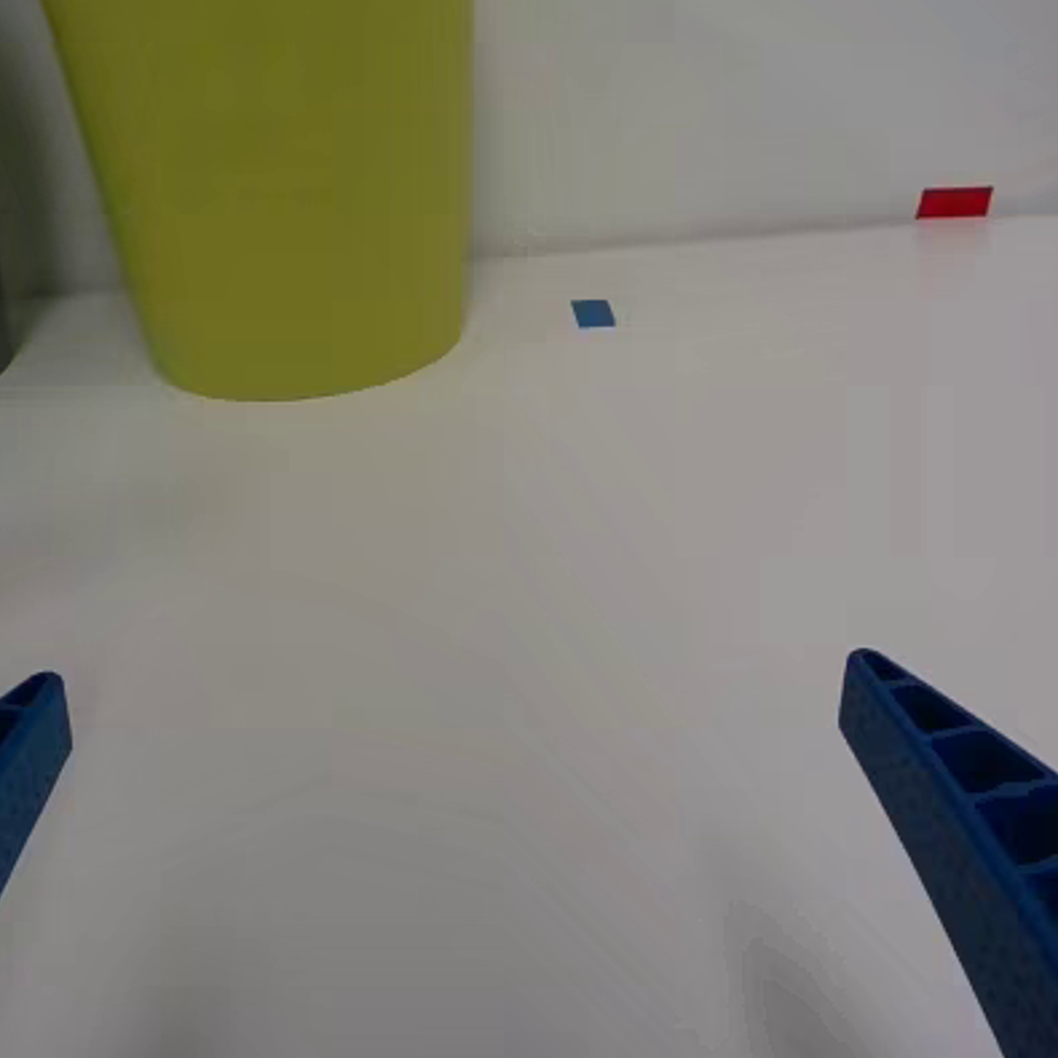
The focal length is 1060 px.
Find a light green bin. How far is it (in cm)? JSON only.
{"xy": [271, 79], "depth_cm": 39.9}
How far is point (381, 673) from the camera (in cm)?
29.6
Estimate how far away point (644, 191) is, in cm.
62.1
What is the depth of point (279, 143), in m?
0.41
